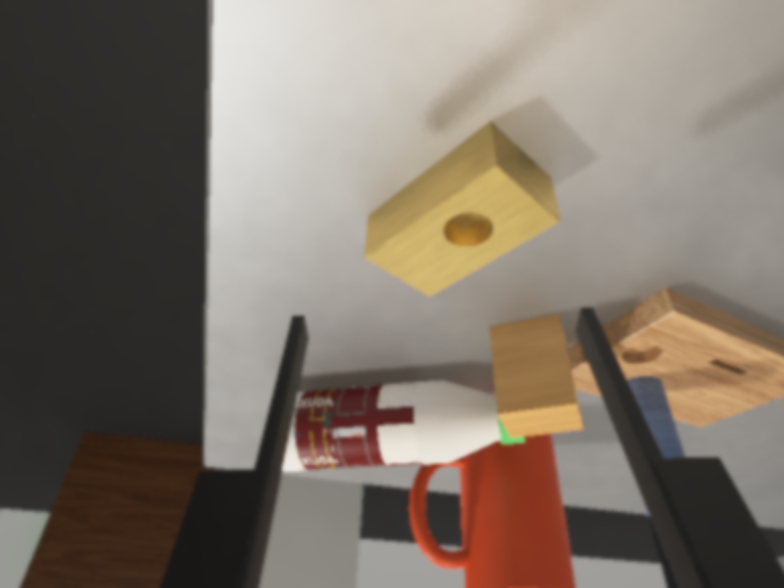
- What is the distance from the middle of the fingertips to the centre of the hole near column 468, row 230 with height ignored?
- around 0.010 m
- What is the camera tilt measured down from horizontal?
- around 36°
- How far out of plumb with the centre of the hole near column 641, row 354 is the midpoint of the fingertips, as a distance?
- around 0.148 m
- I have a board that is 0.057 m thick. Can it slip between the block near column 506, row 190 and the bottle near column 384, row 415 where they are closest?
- yes
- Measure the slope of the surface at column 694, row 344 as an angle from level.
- around 0°
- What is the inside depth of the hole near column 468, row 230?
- around 0.010 m
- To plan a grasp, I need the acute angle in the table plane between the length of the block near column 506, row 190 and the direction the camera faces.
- around 41°
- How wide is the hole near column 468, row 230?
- around 0.018 m
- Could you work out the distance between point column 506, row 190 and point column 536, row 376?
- around 0.113 m
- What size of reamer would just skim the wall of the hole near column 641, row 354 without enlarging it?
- around 0.020 m
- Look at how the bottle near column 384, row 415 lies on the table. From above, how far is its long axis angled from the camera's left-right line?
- around 13°
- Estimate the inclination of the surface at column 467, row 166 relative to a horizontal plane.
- around 90°
